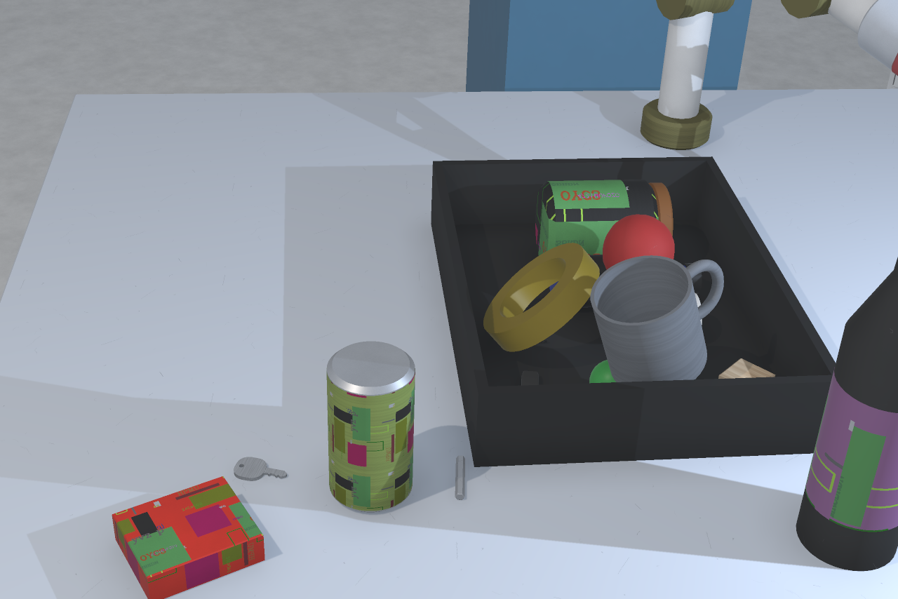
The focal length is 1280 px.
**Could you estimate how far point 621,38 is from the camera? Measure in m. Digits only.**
2.20

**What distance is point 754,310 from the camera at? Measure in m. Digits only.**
1.22

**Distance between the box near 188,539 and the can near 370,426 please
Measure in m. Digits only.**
0.15

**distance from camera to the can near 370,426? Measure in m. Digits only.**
0.94

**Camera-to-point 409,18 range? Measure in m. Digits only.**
3.92

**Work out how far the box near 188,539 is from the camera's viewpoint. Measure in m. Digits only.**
0.93

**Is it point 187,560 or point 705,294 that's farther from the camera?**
point 705,294

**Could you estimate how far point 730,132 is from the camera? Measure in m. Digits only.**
1.59

